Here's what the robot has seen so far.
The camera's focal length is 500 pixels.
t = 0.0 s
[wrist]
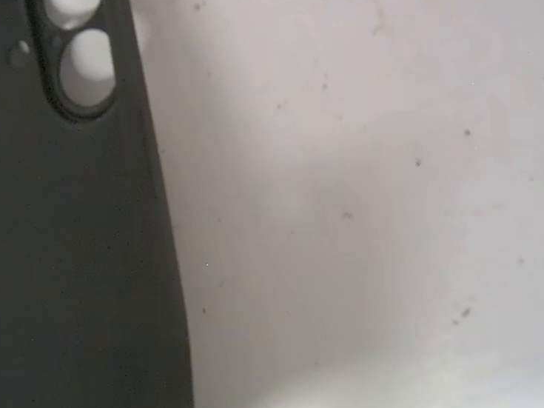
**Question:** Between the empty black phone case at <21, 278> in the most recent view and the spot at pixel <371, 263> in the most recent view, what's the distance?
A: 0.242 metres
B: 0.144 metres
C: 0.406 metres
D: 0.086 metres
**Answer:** D

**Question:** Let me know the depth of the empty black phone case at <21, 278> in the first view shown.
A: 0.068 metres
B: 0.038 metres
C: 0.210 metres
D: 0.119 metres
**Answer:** D

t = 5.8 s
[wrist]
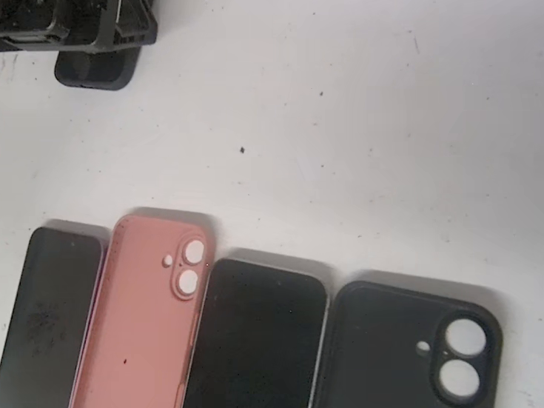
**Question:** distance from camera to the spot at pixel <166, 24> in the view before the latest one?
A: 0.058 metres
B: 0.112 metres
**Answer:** B

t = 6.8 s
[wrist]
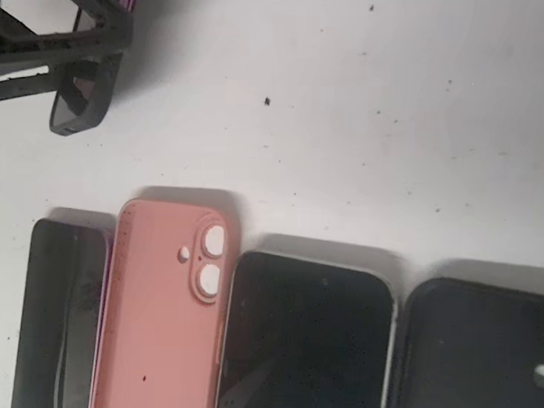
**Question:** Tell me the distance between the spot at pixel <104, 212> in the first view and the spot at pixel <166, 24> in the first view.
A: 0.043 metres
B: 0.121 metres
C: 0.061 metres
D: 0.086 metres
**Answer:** A

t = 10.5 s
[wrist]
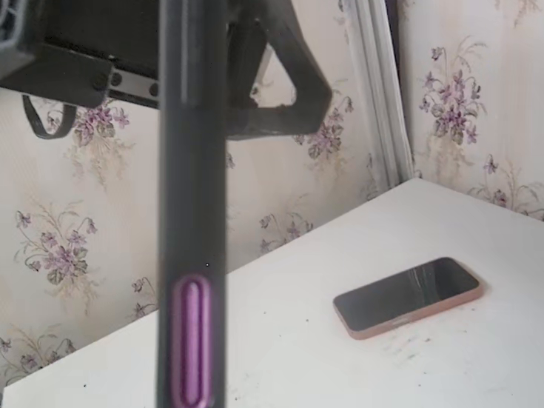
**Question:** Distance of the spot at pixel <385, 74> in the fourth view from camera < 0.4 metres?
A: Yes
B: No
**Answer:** B

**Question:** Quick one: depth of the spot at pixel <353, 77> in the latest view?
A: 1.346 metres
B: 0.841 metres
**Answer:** B

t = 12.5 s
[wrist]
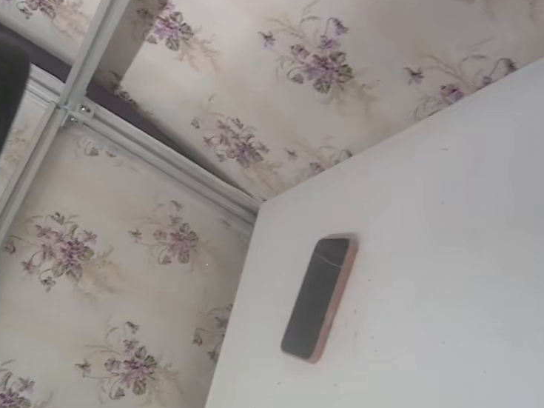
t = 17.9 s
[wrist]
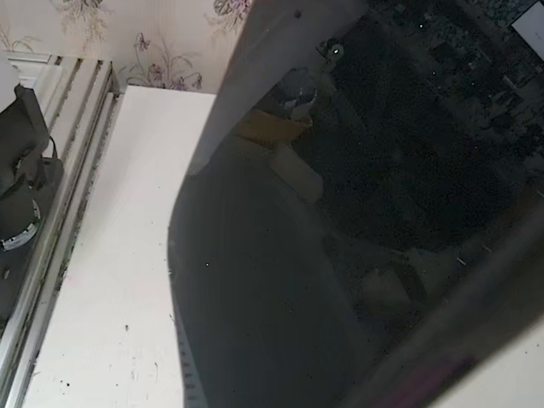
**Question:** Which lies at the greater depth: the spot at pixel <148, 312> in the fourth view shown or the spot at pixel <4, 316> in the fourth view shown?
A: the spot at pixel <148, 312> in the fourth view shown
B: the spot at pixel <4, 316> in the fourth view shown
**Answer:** A

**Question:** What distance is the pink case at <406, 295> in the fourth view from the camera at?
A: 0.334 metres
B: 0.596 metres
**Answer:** B

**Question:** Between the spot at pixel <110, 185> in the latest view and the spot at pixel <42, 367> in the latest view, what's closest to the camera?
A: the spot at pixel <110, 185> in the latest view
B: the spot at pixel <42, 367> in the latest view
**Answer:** B

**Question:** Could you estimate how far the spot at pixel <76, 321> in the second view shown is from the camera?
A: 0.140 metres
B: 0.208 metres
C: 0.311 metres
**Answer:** C

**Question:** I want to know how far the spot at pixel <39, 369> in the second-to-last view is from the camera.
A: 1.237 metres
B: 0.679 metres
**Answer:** B

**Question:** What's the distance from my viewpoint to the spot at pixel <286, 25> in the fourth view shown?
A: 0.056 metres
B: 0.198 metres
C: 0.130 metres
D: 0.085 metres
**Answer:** B

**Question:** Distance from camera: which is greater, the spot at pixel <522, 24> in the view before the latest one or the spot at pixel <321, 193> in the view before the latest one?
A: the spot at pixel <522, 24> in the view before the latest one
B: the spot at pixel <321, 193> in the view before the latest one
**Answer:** B

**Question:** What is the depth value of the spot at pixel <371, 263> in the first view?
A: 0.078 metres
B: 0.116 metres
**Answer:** B

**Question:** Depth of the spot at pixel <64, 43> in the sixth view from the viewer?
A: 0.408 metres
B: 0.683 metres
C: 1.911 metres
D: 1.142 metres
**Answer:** B

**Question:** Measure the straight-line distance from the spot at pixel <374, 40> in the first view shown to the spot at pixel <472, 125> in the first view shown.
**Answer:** 0.026 metres.

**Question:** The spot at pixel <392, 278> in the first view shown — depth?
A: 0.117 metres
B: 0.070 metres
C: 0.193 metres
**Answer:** A

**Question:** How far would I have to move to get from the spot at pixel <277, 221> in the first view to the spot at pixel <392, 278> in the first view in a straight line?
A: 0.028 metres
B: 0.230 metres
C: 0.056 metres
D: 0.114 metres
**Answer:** A

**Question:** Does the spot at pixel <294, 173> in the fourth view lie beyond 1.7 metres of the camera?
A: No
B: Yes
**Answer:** A

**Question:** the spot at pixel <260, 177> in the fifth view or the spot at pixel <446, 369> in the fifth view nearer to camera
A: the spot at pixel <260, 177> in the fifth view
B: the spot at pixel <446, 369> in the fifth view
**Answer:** B

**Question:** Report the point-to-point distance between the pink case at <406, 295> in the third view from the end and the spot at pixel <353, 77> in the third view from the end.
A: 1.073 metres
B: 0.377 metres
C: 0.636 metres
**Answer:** B

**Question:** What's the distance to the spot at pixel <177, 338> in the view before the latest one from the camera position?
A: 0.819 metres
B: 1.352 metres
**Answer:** A

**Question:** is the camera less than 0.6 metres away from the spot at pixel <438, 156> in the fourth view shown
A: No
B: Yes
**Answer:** A

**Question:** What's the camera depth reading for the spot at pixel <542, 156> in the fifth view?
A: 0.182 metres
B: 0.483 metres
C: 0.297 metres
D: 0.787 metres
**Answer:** B

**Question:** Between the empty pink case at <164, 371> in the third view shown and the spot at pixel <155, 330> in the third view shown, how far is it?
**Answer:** 0.019 metres.

